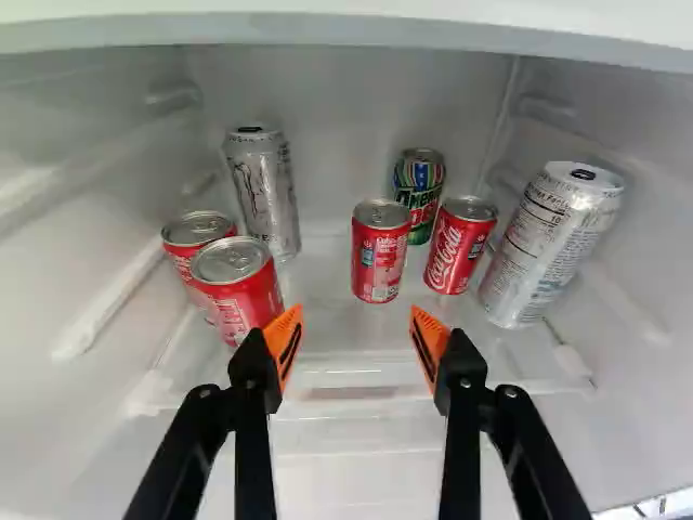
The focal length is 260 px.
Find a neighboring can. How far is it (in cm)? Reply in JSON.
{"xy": [569, 206], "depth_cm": 18.4}
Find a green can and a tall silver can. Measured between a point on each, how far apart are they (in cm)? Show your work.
Green can: at (419, 168), depth ≈ 30.8 cm
Tall silver can: at (256, 148), depth ≈ 25.1 cm
Offset across the image ≈ 17.3 cm
Depth offset = 30.8 − 25.1 = 5.7 cm
Straight-line distance = √(offset across the image² + depth offset²) = √(17.3² + 5.7²) = 18.2 cm
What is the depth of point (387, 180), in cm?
36.8
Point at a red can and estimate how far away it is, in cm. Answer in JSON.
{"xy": [466, 221], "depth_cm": 24.6}
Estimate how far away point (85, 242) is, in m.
0.168
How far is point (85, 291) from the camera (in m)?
0.169
